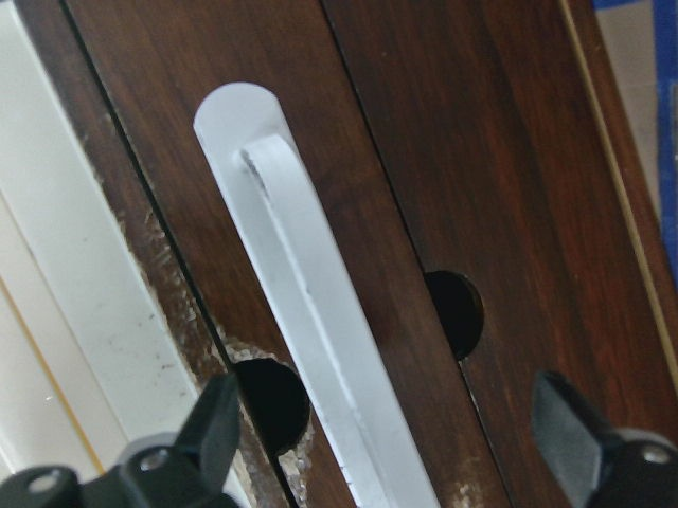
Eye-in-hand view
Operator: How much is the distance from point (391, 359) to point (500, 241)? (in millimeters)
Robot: 65
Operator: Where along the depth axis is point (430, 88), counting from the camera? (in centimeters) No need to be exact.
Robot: 19
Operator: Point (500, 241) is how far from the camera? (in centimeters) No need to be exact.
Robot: 20
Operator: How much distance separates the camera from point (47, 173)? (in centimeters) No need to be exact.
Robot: 16
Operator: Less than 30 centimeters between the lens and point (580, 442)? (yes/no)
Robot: yes
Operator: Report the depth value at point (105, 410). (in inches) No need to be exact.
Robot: 7
